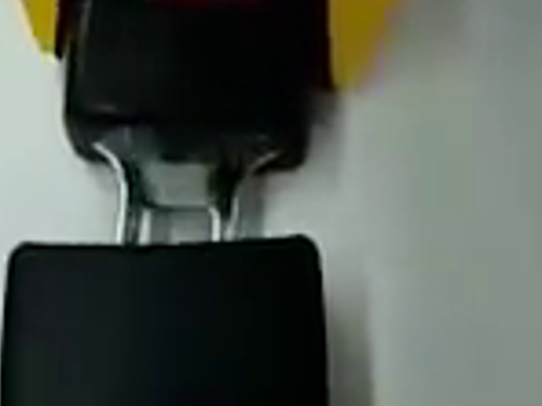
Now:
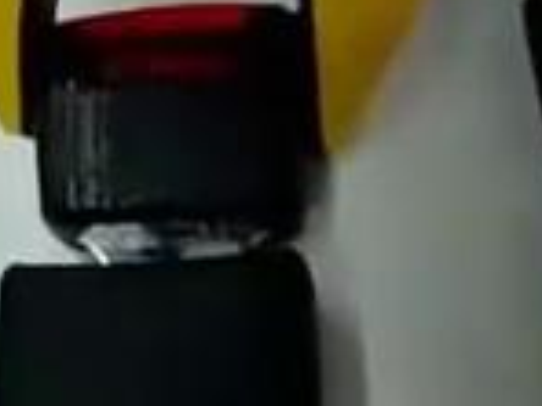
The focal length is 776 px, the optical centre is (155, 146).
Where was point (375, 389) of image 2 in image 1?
out of view
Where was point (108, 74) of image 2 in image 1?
moved
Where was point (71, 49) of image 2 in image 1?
moved
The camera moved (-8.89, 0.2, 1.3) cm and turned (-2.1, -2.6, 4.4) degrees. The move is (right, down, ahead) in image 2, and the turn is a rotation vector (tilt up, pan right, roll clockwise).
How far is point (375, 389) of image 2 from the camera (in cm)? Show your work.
In image 1: out of view, so can't triangulate
Estimated depth ≈ 13.1 cm
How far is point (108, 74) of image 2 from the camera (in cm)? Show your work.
In image 1: it moved, so can't triangulate
Estimated depth ≈ 14.2 cm
